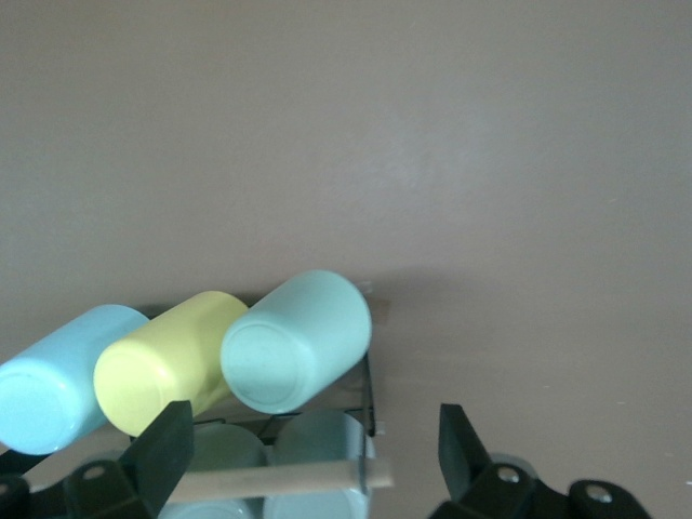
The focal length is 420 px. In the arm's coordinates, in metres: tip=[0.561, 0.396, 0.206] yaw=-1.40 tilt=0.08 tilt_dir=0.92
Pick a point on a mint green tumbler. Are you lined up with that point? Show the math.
Mint green tumbler: pixel (306, 334)
Where the gripper would land: (334, 363)
Gap right in the picture ≈ -0.013 m
Gap up in the picture ≈ 0.018 m
Picture right, in the arm's axes = (cos(yaw), sin(yaw)) = (cos(-1.40), sin(-1.40)) = (0.170, -0.985)
Picture up, in the arm's axes = (-sin(yaw), cos(yaw)) = (0.985, 0.170)
Move = gap right * picture right + gap up * picture up = -0.013 * (0.170, -0.985) + 0.018 * (0.985, 0.170) = (0.016, 0.016) m
Goal = tip + move = (0.561, 0.396) + (0.016, 0.016) = (0.577, 0.412) m
Length of the move = sqrt(0.016^2 + 0.016^2) = 0.023 m
Lined up (within 0.02 m)? 0.023 >= 0.02, so no
